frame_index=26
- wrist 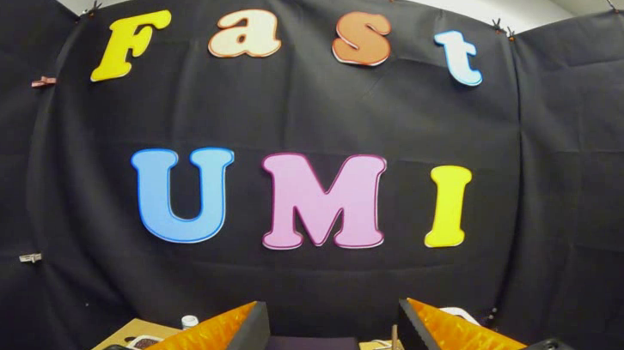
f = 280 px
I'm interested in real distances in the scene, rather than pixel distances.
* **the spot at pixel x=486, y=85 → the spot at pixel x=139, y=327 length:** 169.5 cm
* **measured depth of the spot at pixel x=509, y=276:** 86.8 cm
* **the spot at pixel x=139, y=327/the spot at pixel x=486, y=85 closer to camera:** The spot at pixel x=139, y=327
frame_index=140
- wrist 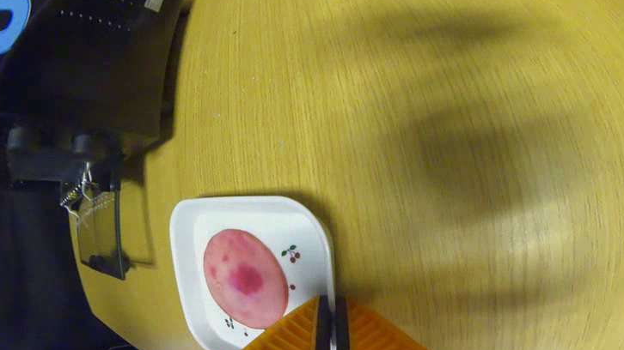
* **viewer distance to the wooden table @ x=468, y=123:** 12.6 cm
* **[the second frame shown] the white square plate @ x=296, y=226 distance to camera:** 17.0 cm
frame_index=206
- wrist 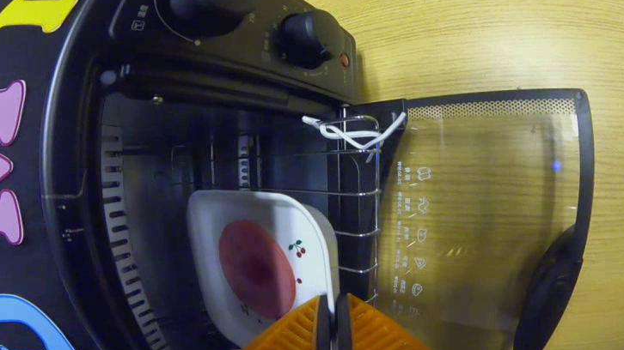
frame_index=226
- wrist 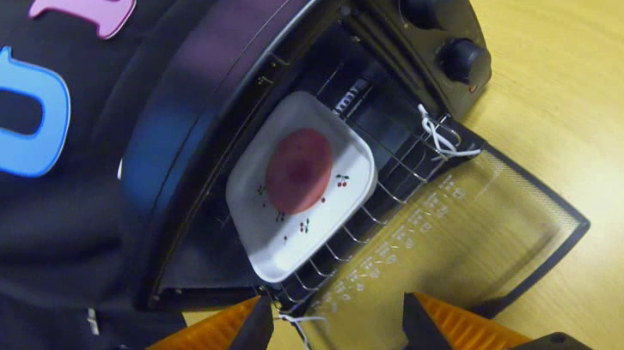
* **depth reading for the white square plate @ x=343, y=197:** 19.9 cm
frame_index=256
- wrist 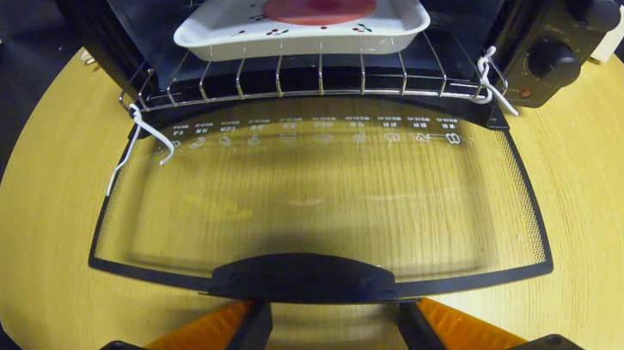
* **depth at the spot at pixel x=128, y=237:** 17.6 cm
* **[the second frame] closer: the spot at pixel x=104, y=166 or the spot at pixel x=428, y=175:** The spot at pixel x=428, y=175
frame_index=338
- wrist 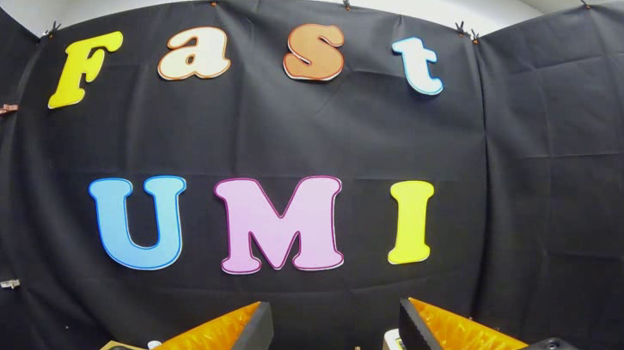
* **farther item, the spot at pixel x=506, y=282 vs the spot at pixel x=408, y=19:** The spot at pixel x=408, y=19
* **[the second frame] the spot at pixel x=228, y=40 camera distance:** 22.5 cm
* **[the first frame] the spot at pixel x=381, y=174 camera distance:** 84.3 cm
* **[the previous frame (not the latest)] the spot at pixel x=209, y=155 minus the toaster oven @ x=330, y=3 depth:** 4.0 cm
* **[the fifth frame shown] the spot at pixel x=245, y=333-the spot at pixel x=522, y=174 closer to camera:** The spot at pixel x=245, y=333
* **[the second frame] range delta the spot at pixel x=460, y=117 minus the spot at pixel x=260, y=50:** -7.3 cm
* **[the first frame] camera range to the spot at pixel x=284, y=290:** 79.6 cm
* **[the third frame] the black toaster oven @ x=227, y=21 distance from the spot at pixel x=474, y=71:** 16.5 cm
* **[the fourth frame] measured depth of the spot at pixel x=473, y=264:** 19.5 cm
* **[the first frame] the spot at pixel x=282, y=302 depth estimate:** 79.3 cm
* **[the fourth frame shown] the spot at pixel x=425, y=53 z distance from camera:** 14.3 cm
